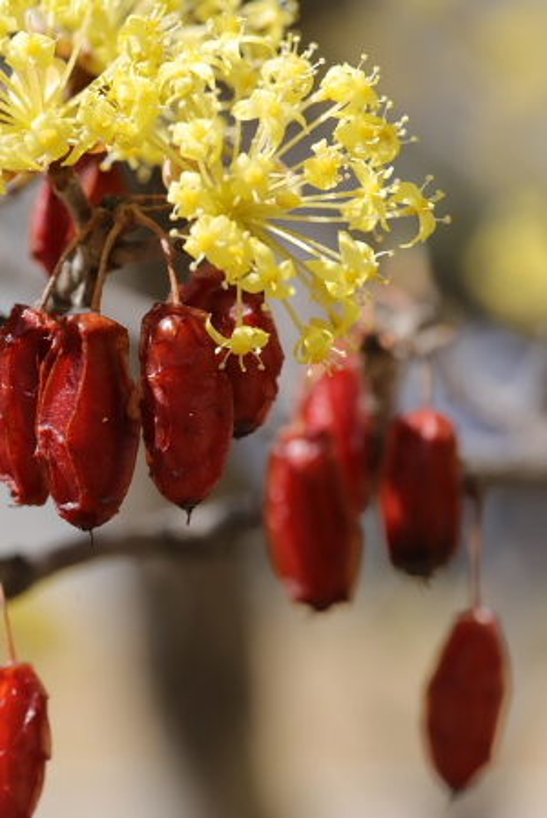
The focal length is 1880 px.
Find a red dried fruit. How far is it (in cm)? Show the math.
Position in the image: (88, 419)
Edge pixels: (88, 314), (88, 529)
Size in the image = 529 - 314 = 215 px
Real size ≈ 1.4 cm
Depth = focal length * real size / size in the image = 1880 * 1.4 / 215 = 12.2 cm
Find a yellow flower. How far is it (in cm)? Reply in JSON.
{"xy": [416, 208], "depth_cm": 13.0}
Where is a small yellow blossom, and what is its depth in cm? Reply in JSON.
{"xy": [347, 268], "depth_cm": 12.5}
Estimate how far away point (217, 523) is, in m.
0.192
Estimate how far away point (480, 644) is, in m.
0.184
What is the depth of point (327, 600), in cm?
18.0
